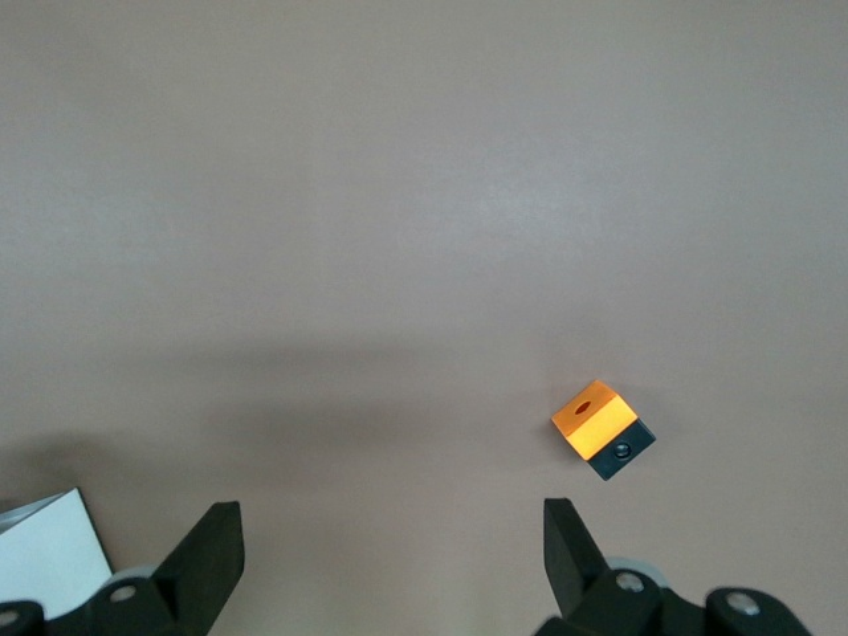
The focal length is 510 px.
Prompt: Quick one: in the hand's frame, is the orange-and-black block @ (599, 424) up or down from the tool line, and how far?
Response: Down 9.3cm

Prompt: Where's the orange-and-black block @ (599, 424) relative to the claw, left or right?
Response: Right

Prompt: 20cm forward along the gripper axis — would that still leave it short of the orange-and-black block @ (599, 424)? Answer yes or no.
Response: Yes

